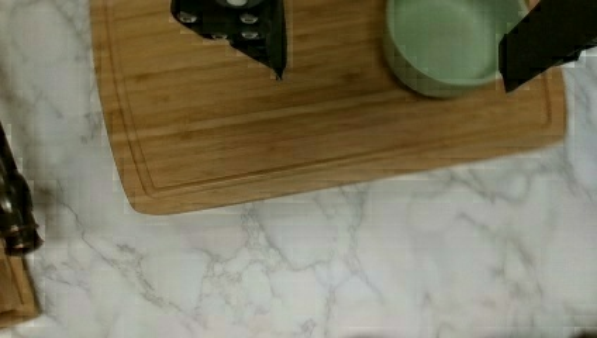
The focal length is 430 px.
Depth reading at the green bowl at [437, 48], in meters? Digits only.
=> 0.406
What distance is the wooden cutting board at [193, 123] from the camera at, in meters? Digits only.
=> 0.393
